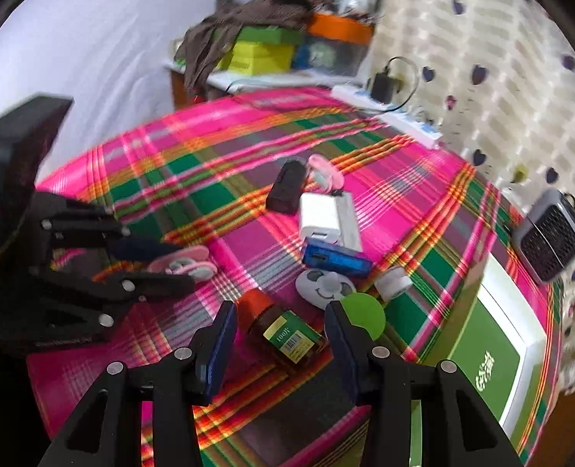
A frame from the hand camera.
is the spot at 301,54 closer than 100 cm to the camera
Yes.
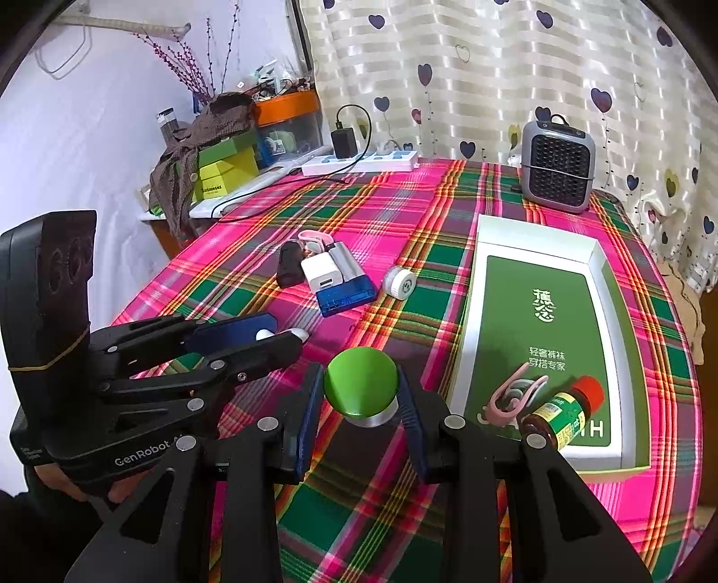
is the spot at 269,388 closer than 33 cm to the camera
Yes.
